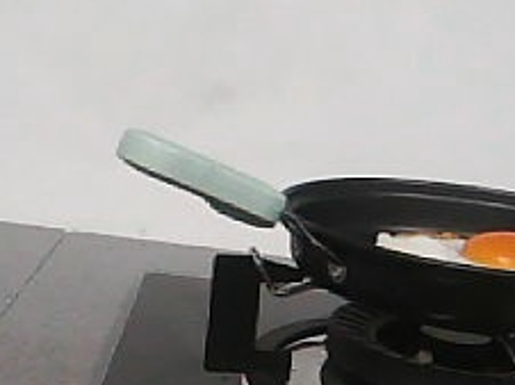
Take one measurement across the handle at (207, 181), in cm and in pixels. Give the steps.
Real size: about 6.2 cm
Endpoints: (119, 142), (279, 214)
Size in pixels = sqrt((279 - 119)^2 + (214 - 142)^2) = 175 px
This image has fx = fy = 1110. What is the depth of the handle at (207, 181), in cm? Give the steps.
Distance from the camera = focal length * real size / size in pixels = 1110 * 6.2 / 175 = 39.3 cm
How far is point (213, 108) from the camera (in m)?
0.71
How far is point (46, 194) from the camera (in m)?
0.72
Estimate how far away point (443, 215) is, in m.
0.52
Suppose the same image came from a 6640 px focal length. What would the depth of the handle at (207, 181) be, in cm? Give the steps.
Distance from the camera = focal length * real size / size in pixels = 6640 * 6.2 / 175 = 235.2 cm
